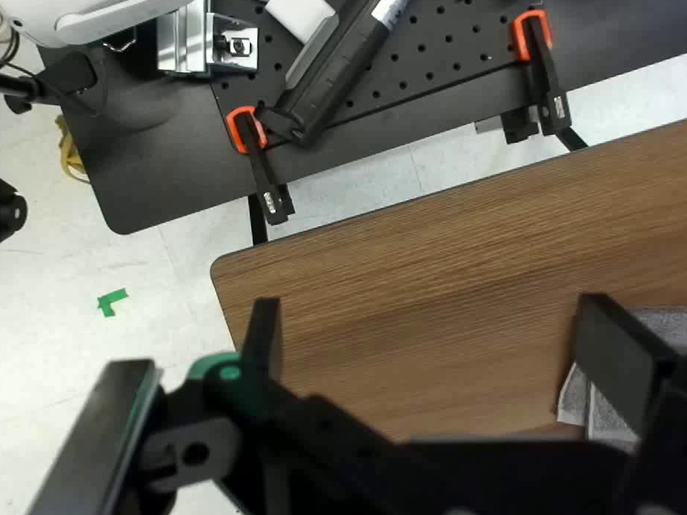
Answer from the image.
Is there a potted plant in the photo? No, there isn't one.
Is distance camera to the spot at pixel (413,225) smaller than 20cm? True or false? False.
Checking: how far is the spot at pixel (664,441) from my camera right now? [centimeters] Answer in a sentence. The picture puts the spot at pixel (664,441) at a depth of 8.6cm.
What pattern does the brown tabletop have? It has a wood-grain pattern of fine streaks running along its length.
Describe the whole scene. The camera looks down past a dark gripper at a brown wood-grain tabletop, with a grey cloth near its right side. Beyond it is a black table with a perforated panel, a silver metal fixture and two black and orange clamps. The floor underneath is pale tile, with a small piece of green tape on it.
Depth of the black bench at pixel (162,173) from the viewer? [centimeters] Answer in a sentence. The z-distance from the camera to the black bench at pixel (162,173) is 62.7cm.
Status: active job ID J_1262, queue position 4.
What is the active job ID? The active job ID is J_1262.
